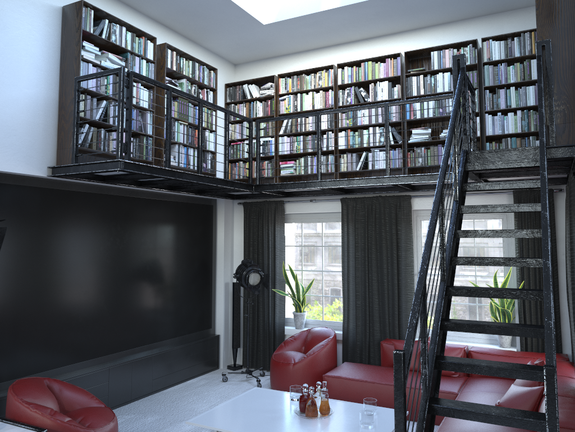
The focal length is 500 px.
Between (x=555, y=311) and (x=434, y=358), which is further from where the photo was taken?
(x=555, y=311)

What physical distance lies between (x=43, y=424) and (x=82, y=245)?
6.61 feet

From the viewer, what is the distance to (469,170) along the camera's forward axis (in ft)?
12.7

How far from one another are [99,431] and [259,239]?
3.72 metres

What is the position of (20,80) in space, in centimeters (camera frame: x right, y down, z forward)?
(-244, -105, 455)

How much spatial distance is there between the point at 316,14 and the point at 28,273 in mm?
4240

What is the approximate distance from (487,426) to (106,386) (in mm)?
3789

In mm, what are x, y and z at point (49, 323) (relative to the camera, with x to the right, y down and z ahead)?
(-2314, 1232, 4830)

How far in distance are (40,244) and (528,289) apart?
422cm

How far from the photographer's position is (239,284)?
260 inches

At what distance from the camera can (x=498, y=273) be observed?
5878mm

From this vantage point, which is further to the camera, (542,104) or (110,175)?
(110,175)

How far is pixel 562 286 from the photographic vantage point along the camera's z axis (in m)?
5.43

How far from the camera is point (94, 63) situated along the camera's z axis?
16.2 ft

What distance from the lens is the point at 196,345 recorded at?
6.67m

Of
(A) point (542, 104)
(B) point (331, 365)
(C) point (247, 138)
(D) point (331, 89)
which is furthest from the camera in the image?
(C) point (247, 138)

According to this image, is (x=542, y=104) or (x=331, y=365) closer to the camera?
(x=542, y=104)

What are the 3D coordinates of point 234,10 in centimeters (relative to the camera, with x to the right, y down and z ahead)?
(-63, -219, 589)

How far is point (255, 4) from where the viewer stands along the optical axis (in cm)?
611

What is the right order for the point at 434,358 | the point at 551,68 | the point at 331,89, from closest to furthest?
the point at 434,358
the point at 551,68
the point at 331,89

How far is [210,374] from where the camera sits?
680cm

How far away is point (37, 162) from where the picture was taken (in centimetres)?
467

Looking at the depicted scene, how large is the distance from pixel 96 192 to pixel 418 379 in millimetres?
3960
